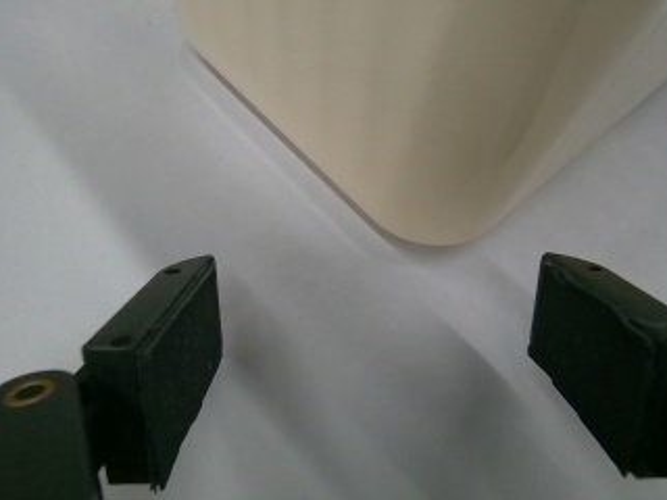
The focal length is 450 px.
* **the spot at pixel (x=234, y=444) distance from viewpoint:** 107 mm
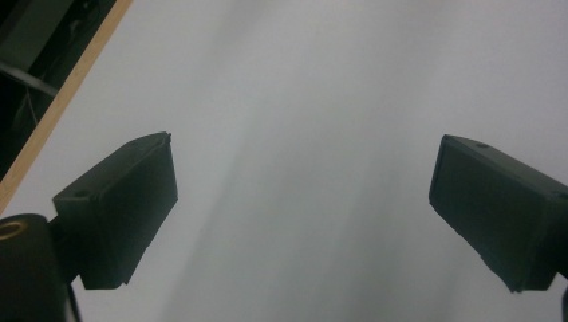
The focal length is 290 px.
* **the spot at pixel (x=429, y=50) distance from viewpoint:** 181 mm
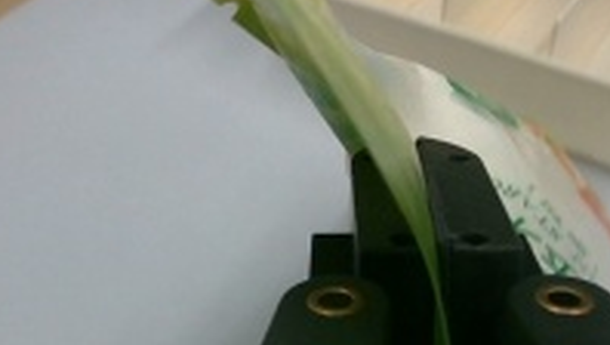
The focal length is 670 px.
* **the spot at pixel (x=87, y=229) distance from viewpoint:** 296 mm
